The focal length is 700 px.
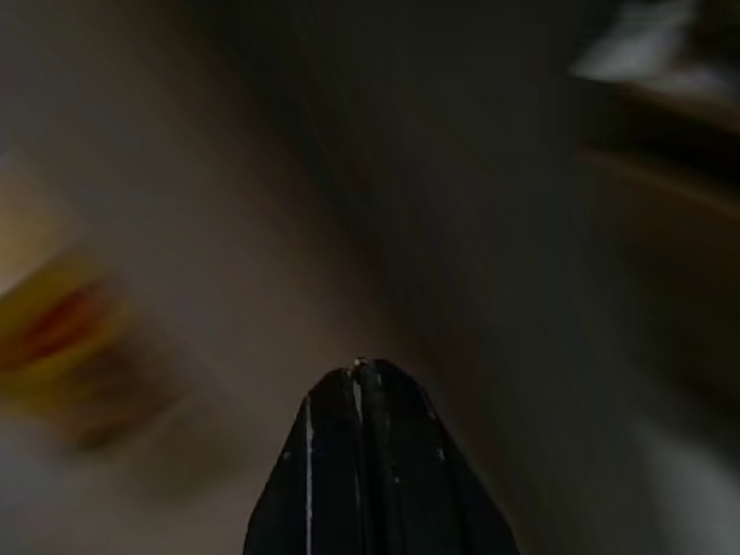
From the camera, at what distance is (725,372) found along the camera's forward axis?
90.2 centimetres

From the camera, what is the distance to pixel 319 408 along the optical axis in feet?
0.31

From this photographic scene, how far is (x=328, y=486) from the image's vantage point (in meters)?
0.08

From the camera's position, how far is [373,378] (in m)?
0.10

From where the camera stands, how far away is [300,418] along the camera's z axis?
9.3 cm
